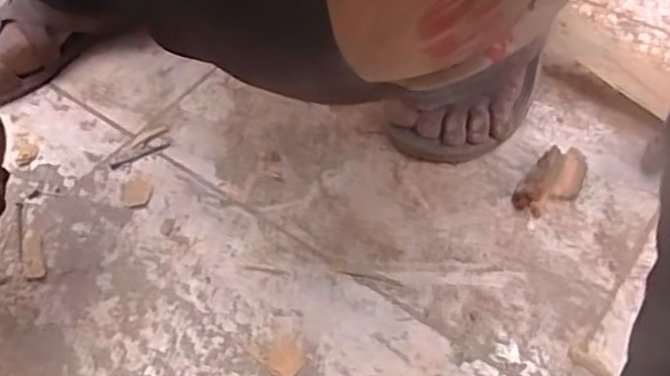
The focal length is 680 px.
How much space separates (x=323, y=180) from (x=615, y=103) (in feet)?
0.885

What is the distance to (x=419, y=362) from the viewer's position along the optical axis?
0.467 meters

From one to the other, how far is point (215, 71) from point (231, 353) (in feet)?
0.910

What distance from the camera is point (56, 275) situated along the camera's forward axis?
51.0 cm

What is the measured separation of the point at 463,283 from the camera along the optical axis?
505 mm

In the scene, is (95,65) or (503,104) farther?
(95,65)

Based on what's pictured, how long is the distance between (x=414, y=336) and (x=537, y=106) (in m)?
0.253

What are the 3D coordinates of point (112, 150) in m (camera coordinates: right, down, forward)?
(-0.191, -0.032, 0.581)

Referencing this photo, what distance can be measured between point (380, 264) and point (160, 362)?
17.3 centimetres

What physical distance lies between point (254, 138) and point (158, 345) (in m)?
0.198

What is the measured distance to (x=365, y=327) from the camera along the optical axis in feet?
1.583

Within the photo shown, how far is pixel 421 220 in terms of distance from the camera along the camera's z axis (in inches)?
21.16

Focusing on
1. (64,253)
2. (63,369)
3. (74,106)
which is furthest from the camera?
(74,106)

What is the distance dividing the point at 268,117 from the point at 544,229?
25.3 centimetres

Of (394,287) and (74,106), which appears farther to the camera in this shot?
(74,106)

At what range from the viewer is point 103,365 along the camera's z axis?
468mm

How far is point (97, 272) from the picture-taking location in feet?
1.672

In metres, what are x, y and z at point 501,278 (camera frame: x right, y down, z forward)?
(0.125, 0.068, 0.507)

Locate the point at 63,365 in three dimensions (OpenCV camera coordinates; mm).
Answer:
(-188, 122, 468)

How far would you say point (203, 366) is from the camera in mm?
468

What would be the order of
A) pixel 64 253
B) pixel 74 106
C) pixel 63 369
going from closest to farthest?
pixel 63 369 < pixel 64 253 < pixel 74 106

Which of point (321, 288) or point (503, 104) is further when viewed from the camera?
point (503, 104)

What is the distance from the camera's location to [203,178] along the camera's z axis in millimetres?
564
